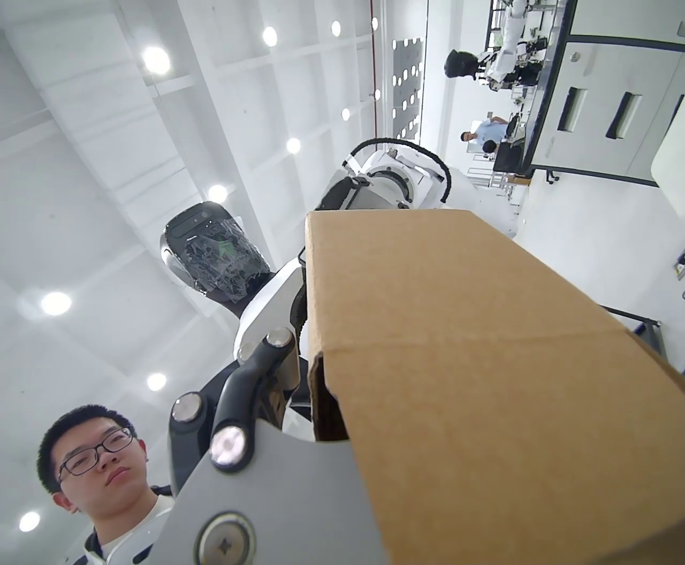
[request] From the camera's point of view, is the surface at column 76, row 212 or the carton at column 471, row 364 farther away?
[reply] surface at column 76, row 212
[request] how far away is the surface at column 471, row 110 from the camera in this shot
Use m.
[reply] 4.92
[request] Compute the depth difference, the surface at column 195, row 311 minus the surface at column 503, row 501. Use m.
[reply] 3.46
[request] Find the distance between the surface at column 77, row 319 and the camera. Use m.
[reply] 2.52
